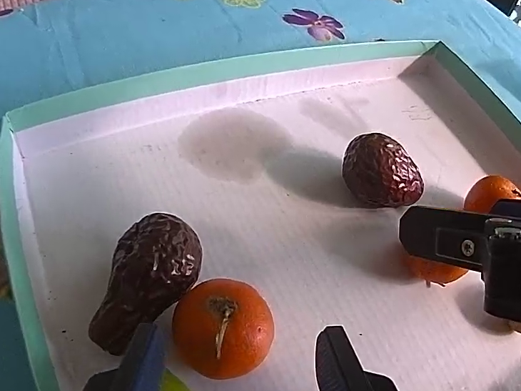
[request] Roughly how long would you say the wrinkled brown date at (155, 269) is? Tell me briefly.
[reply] I'd guess 0.052 metres.
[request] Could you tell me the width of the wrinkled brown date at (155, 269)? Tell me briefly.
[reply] I'd say 0.027 metres.
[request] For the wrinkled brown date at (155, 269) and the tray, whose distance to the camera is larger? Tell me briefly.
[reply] The tray is farther.
